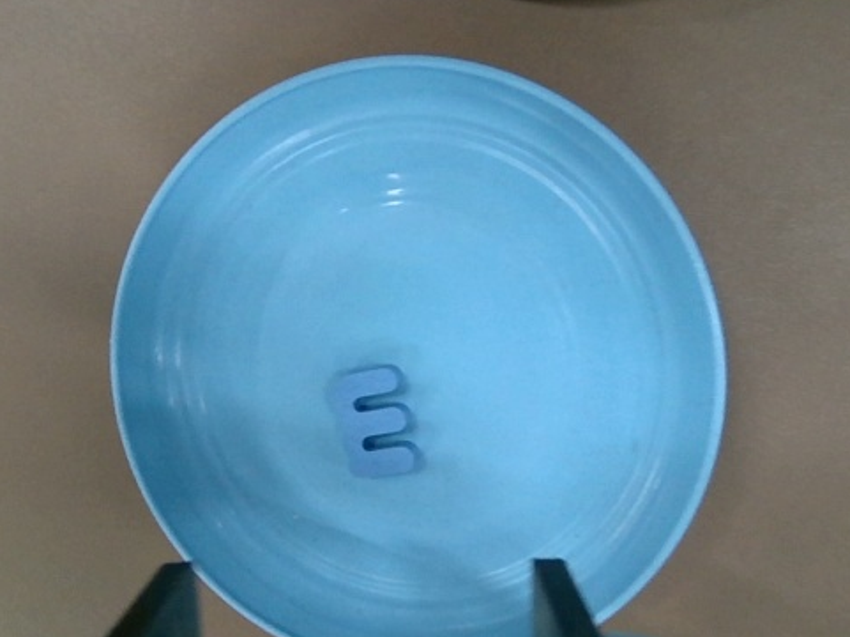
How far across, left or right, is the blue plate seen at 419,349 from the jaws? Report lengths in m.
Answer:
0.015 metres right.
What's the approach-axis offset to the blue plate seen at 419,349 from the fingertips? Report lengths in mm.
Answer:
80 millimetres.
